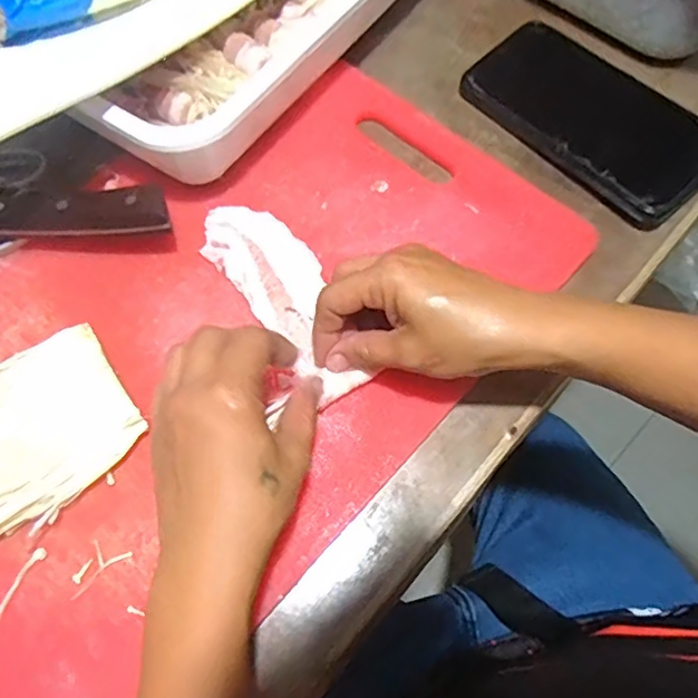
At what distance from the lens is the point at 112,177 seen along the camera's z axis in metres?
0.403

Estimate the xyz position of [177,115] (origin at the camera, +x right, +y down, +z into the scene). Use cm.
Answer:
(-10.6, -14.4, 38.3)

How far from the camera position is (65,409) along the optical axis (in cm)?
32.7

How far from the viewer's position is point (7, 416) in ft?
1.056

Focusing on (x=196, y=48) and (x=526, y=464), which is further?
(x=526, y=464)

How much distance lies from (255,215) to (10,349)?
0.172 m

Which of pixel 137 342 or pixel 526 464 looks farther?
pixel 526 464

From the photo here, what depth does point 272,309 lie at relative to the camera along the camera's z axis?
0.374 metres

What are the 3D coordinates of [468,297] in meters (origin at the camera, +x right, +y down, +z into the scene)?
(0.057, -0.025, 0.310)

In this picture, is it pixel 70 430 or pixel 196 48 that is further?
pixel 196 48

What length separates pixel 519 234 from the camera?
40.3 cm

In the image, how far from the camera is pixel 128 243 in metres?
0.384

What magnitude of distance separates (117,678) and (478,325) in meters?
0.253

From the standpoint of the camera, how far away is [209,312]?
372mm

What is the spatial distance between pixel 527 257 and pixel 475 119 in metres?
0.116

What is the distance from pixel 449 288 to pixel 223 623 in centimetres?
18.5

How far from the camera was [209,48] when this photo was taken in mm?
402

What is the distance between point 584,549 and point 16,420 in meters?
0.431

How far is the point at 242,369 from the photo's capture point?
0.268 m

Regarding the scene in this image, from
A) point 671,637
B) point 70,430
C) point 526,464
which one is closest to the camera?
point 671,637

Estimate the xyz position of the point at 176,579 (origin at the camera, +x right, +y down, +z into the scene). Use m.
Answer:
(-0.072, 0.097, 0.250)

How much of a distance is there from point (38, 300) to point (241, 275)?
0.416 feet

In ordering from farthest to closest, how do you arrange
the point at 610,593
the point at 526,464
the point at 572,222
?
the point at 526,464
the point at 610,593
the point at 572,222
